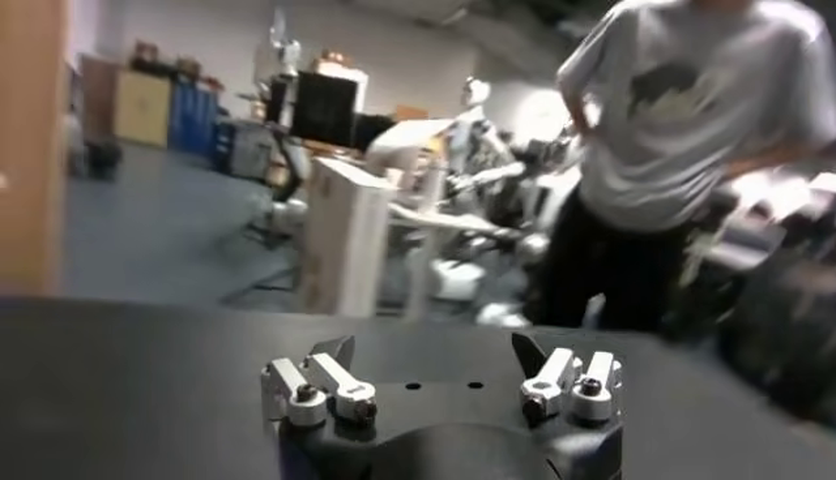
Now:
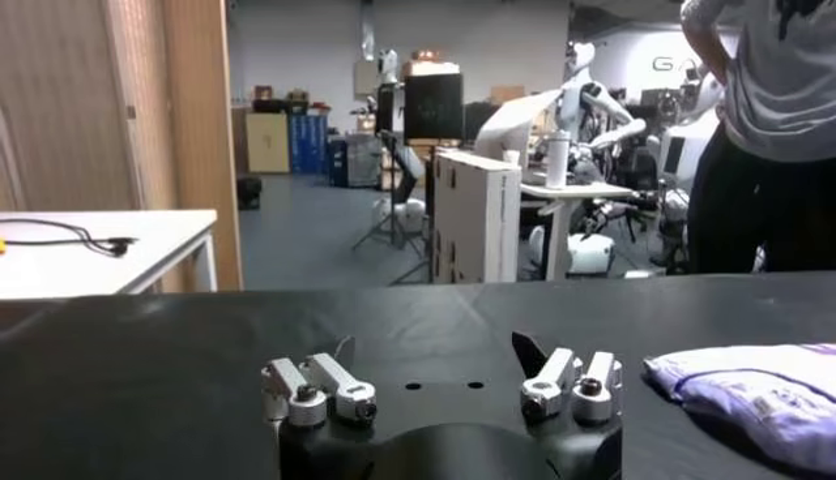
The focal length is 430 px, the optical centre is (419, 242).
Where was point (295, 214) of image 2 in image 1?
[159, 194]
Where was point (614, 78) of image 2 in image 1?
[507, 122]
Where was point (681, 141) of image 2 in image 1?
[547, 190]
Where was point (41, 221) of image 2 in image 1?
out of view
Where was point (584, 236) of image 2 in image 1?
[456, 264]
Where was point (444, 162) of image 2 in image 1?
[321, 168]
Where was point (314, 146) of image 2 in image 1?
[199, 124]
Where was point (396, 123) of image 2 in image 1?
[284, 117]
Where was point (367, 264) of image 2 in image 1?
[230, 261]
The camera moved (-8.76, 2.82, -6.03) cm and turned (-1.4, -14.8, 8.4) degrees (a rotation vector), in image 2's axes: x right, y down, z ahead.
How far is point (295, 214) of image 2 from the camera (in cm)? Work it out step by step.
Match in image 1: (159, 194)
Lens distortion: small
Corrected for the turn = (159, 194) rotated by (1.4, 14.8, -8.4) degrees = (288, 216)
Disparity in x = 288 − 295 = -7 px, too small to triangulate
Depth by eye ≈ 474.5 cm
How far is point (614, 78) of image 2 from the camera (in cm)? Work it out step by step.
Match in image 1: (507, 122)
Lens distortion: small
Corrected for the turn = (507, 122) rotated by (1.4, 14.8, -8.4) degrees = (611, 78)
Disparity in x = 611 − 614 = -3 px, too small to triangulate
Depth by eye ≈ 660.1 cm
